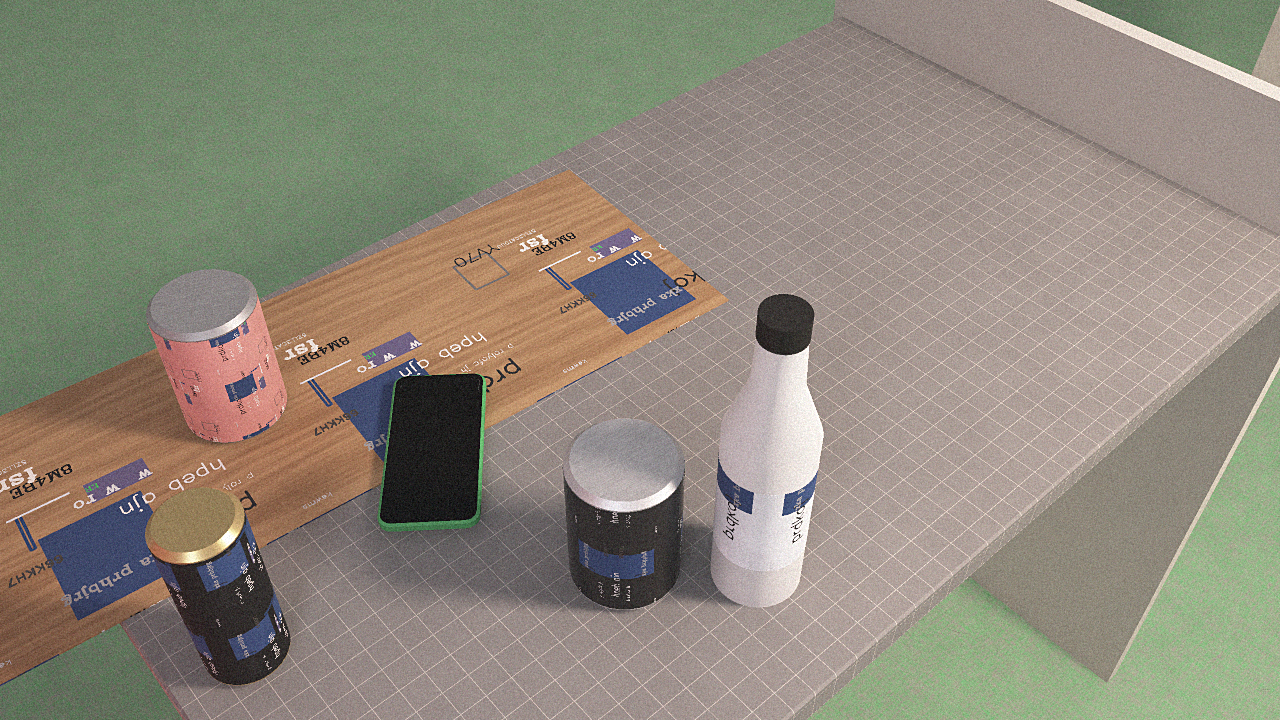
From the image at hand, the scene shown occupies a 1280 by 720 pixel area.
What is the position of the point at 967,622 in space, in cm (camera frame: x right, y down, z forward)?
(43.4, 34.7, 157.6)

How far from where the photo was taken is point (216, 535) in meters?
0.646

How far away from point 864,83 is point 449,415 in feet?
1.977

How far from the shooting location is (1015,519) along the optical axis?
0.825m

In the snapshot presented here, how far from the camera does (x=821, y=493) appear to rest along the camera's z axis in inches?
33.06

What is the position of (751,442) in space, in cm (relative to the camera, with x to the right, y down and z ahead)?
(6.3, 4.7, 67.3)

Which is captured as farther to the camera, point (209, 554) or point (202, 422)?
point (202, 422)

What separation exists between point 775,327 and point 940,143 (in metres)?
0.600

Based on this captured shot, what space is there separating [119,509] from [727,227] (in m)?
0.542

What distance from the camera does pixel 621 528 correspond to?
70.6 cm

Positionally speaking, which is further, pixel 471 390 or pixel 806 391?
pixel 471 390

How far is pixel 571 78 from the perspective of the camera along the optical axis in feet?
8.320

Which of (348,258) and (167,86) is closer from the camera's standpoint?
(348,258)

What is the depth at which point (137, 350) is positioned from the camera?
1.941 m

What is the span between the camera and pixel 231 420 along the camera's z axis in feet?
2.788

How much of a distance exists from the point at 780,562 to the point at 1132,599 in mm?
843

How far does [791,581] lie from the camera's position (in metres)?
0.766
